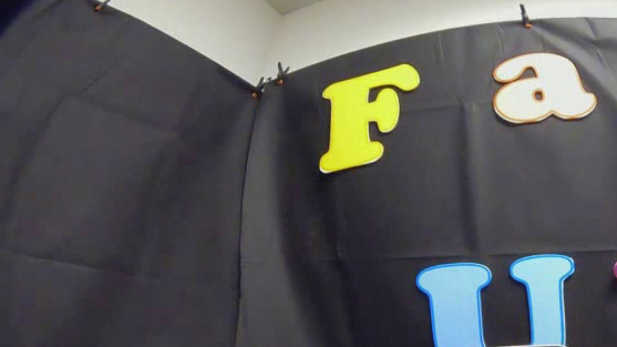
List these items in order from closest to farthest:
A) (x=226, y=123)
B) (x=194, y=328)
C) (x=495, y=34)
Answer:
(x=194, y=328)
(x=495, y=34)
(x=226, y=123)

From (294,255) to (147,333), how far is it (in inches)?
16.92

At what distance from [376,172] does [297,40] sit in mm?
825

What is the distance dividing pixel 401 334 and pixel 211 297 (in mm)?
463

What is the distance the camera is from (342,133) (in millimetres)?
946

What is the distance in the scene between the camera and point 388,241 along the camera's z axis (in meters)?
0.757

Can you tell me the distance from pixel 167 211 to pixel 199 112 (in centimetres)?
33.6

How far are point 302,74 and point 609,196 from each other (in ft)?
3.190

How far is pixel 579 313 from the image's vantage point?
461mm

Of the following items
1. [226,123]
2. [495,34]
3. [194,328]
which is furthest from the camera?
[226,123]

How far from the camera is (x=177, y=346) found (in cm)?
66.7

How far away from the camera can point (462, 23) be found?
918mm

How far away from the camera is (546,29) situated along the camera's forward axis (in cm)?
72.7

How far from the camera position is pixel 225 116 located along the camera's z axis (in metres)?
1.053

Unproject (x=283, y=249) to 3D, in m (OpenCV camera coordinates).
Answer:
(-0.070, 0.217, 0.904)

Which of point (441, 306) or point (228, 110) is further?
point (228, 110)

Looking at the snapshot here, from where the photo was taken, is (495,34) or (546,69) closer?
(546,69)

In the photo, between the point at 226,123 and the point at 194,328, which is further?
the point at 226,123

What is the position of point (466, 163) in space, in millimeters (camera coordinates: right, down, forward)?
(334, -34, 713)

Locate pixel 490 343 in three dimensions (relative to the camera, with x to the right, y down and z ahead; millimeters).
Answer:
(344, 373, 547)

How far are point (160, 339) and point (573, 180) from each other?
94.0 cm

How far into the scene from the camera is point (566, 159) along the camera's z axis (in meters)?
0.584

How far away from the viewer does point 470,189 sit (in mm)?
686
